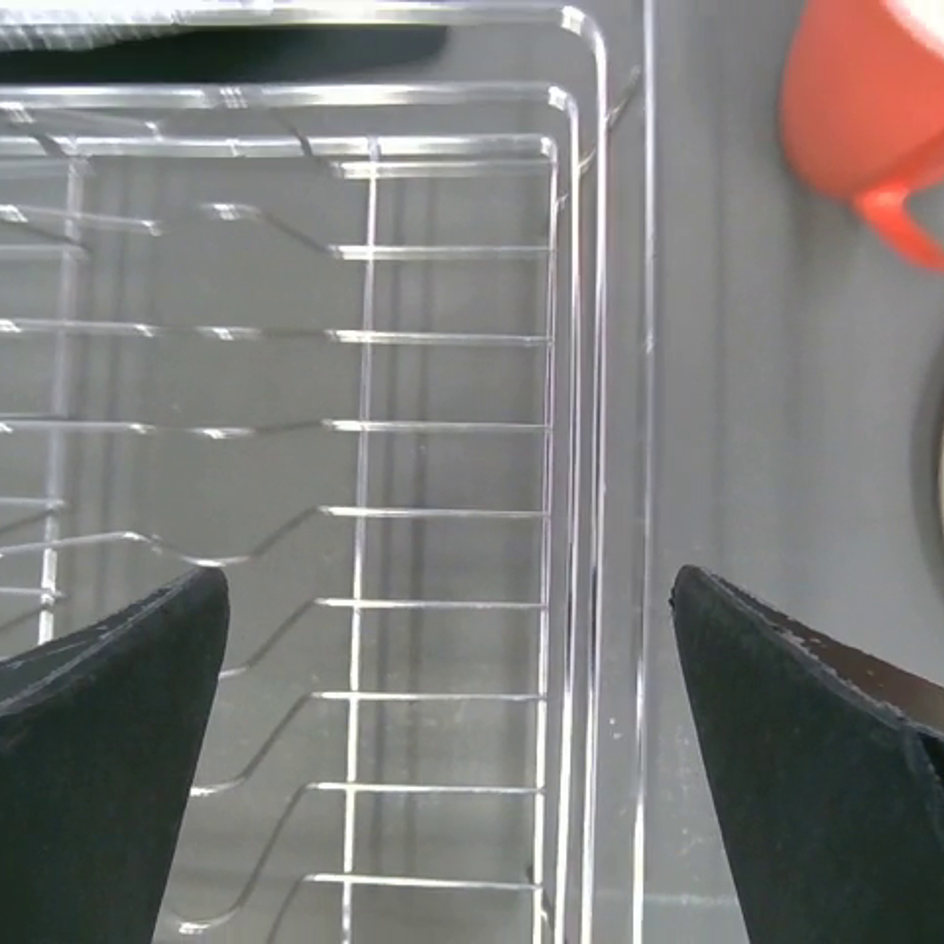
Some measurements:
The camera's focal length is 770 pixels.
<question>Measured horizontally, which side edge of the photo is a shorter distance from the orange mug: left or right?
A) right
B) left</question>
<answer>A)</answer>
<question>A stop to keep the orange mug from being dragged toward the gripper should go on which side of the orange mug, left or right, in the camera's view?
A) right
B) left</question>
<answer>B)</answer>
